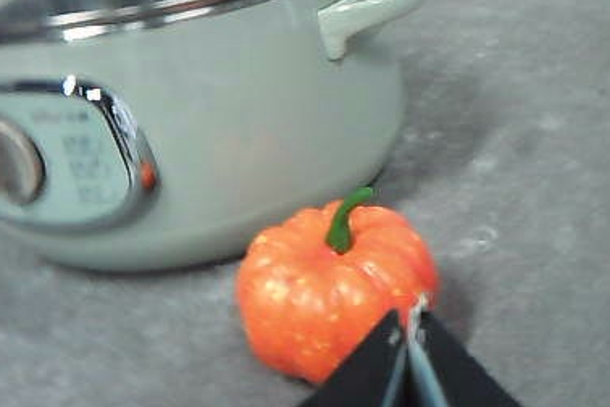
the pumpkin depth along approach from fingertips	127 millimeters
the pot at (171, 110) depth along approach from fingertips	192 millimeters
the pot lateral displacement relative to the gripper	102 millimeters left
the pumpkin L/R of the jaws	left
